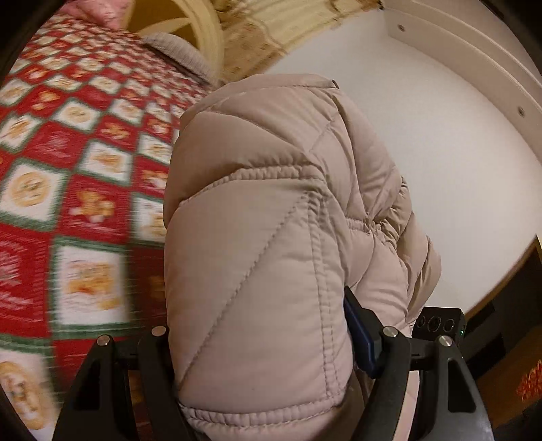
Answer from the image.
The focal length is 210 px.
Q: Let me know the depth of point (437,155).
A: Around 1.017 metres.
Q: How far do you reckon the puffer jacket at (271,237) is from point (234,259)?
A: Around 0.015 metres.
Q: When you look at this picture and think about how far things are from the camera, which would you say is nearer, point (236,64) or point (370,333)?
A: Point (370,333).
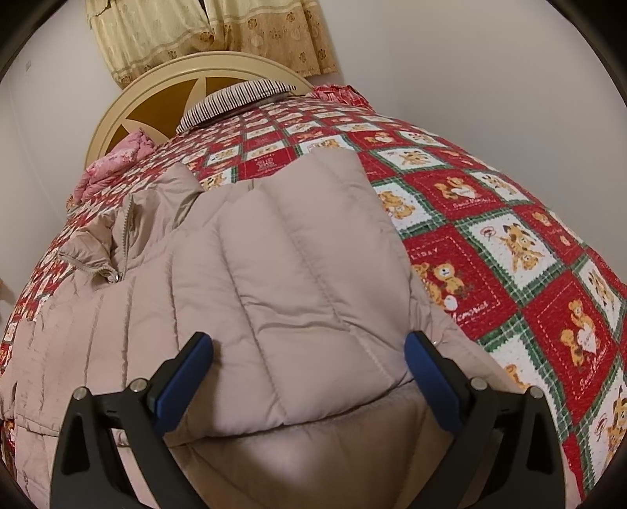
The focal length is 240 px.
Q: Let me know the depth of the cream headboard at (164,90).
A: Around 0.965 metres.
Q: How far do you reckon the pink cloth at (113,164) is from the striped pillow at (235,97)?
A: Around 0.699 metres.
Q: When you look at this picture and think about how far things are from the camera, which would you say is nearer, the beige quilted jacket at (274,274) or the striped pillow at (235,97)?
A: The beige quilted jacket.
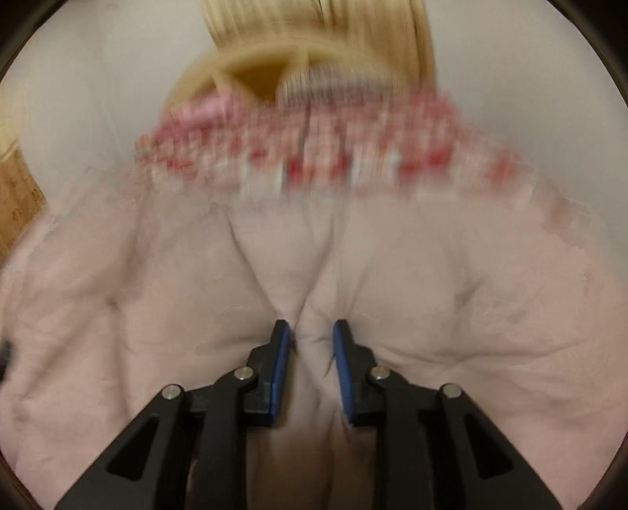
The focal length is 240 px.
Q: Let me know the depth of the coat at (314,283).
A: Around 0.133 metres.
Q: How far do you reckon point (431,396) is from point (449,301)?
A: Around 0.062 metres.
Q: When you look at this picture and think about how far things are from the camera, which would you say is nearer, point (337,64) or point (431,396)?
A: Point (431,396).
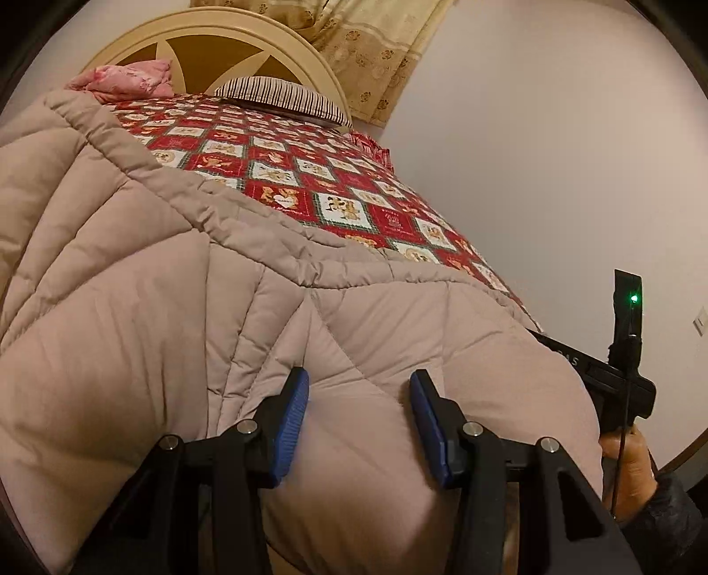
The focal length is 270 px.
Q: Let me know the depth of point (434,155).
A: Around 1.593 metres.
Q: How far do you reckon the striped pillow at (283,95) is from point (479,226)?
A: Around 1.193 metres.
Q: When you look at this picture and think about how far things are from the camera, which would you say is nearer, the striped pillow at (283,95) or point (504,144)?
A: The striped pillow at (283,95).
